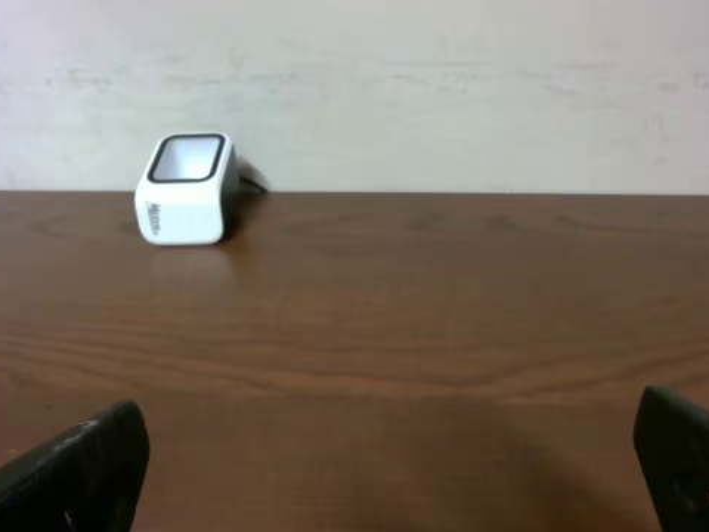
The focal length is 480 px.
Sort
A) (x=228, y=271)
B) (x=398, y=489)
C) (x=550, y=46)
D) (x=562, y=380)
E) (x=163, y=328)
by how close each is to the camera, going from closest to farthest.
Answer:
1. (x=398, y=489)
2. (x=562, y=380)
3. (x=163, y=328)
4. (x=228, y=271)
5. (x=550, y=46)

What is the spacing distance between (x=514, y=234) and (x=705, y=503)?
1.448 feet

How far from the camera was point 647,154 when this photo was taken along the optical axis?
55.5cm

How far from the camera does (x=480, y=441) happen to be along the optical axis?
0.282 meters

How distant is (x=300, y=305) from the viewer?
412 millimetres

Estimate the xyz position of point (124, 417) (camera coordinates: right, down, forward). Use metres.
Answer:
(-0.042, 0.028, 0.090)

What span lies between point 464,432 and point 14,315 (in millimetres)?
386

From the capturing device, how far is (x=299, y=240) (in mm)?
509

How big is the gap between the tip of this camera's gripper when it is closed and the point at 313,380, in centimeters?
24.6

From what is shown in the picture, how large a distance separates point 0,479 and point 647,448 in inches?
4.25

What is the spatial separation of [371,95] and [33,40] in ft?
1.295

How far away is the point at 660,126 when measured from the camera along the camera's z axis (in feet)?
1.762

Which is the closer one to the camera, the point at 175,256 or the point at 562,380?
the point at 562,380

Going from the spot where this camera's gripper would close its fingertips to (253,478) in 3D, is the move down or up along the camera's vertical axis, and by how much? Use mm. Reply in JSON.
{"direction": "down", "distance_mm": 85}

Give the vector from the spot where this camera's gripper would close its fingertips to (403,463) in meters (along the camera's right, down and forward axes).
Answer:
(0.023, 0.078, 0.178)

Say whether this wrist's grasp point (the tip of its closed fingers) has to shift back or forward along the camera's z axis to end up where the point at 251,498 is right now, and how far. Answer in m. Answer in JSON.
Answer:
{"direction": "forward", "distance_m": 0.167}

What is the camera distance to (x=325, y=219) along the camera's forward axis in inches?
21.58

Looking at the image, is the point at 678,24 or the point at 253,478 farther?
the point at 678,24

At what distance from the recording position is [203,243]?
0.508m

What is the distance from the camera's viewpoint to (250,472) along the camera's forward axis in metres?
0.276

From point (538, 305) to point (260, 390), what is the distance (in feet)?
0.762

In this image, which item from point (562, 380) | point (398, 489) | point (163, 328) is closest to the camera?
point (398, 489)

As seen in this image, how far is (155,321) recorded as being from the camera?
1.323ft

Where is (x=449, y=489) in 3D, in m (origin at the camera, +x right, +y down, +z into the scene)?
(0.052, 0.121, 0.257)

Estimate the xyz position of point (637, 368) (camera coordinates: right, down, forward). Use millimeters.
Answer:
(198, 72, 324)

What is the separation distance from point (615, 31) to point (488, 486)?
48.6 centimetres

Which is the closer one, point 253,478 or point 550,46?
point 253,478
